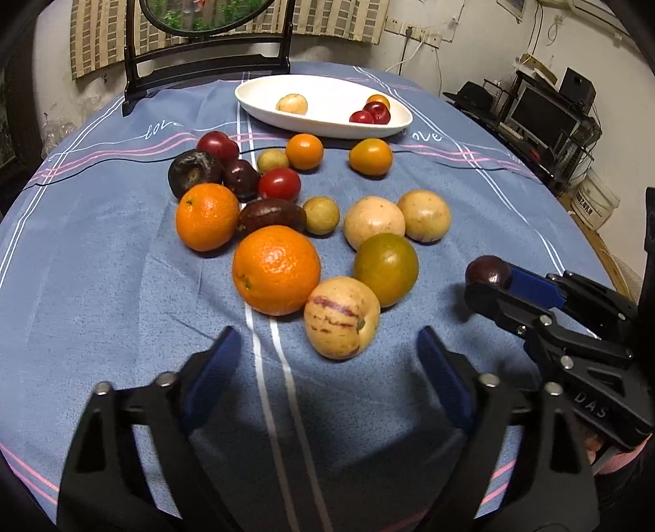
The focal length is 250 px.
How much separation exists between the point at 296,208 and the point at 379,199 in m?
0.06

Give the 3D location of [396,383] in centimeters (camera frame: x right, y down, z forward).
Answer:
(3.6, 6.4, 11.6)

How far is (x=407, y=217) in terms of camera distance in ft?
0.58

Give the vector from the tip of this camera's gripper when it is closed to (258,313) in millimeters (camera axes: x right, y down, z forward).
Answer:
(-38, -5, 2)

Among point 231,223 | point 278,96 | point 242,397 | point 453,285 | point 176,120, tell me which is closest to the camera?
point 242,397

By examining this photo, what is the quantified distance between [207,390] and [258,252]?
63mm

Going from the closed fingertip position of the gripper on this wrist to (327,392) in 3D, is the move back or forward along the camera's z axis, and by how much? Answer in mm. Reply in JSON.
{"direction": "back", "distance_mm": 23}

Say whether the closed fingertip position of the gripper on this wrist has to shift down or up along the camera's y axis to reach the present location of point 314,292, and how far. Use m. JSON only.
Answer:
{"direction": "up", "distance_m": 0.020}

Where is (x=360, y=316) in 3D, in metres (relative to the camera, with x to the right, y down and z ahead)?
(0.015, 0.025, 0.109)

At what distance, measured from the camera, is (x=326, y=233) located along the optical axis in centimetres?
17.3

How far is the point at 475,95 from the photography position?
920 mm

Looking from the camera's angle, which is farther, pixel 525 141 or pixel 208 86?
pixel 525 141

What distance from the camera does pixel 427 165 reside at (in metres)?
0.26

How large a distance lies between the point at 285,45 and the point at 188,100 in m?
0.24

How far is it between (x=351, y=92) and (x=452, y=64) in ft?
3.91

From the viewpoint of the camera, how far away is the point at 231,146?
0.19 meters

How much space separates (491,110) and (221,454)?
1.61 m

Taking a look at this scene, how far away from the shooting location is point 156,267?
129 mm

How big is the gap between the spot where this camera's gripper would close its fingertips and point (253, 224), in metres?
0.07

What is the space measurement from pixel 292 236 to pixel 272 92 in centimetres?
33.8

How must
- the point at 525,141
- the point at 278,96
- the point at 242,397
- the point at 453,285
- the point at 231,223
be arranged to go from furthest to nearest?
the point at 525,141
the point at 278,96
the point at 453,285
the point at 231,223
the point at 242,397

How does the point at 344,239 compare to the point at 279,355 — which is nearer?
the point at 279,355

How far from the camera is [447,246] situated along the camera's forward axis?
188 millimetres

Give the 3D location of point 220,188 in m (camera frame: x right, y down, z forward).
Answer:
(-0.067, -0.045, 0.143)

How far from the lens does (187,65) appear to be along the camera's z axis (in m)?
0.34

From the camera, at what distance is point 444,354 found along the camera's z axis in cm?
8.5

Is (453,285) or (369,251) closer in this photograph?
(369,251)
